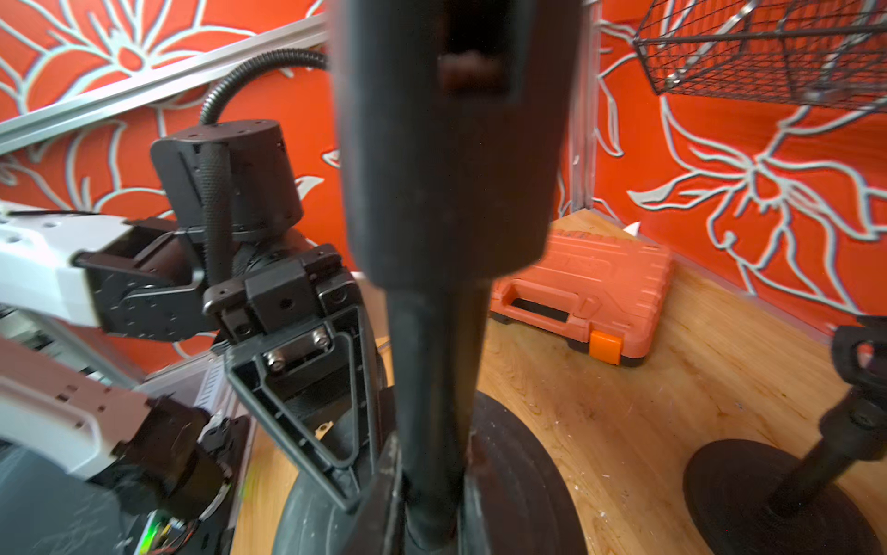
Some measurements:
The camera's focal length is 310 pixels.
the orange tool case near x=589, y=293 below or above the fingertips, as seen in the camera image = Above.
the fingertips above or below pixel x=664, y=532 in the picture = Above.
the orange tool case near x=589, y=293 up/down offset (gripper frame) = Down 12.8 cm.
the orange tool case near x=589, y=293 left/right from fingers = Right 21.0 cm.
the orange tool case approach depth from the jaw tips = 30.6 cm.
